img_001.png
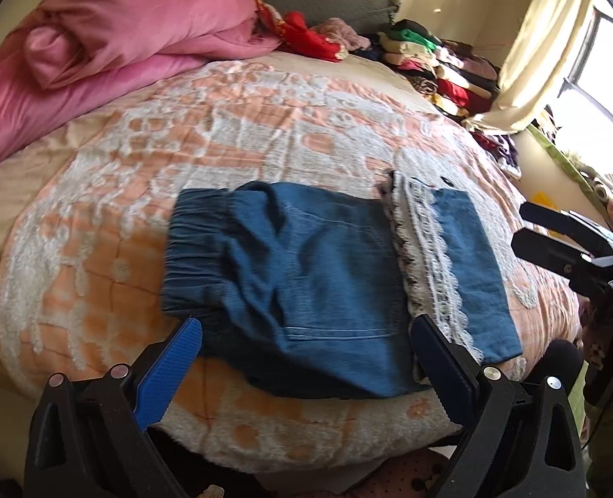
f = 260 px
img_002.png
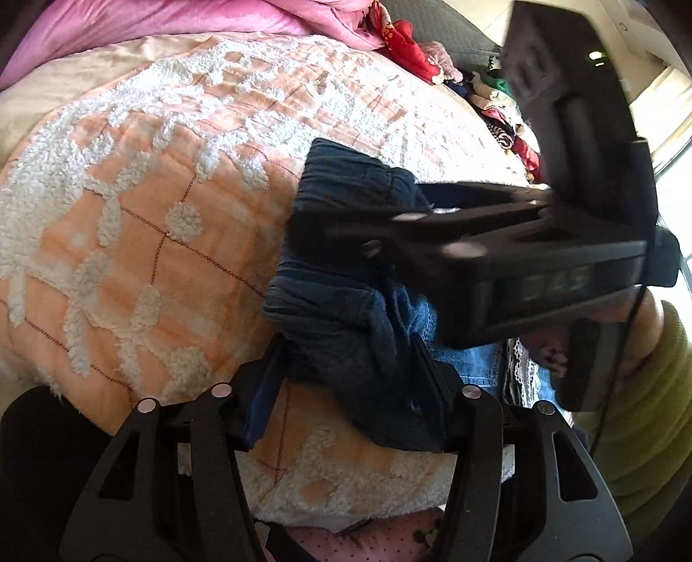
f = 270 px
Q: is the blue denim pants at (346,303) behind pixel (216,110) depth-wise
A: No
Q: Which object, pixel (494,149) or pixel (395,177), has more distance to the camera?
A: Pixel (494,149)
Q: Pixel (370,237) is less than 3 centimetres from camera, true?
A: No
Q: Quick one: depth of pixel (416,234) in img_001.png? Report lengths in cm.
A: 22.1 centimetres
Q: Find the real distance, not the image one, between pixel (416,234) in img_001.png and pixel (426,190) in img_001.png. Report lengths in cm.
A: 7.2 centimetres
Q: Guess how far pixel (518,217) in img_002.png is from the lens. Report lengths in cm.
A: 6.4 centimetres
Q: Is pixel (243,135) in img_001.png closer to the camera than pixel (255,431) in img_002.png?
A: No
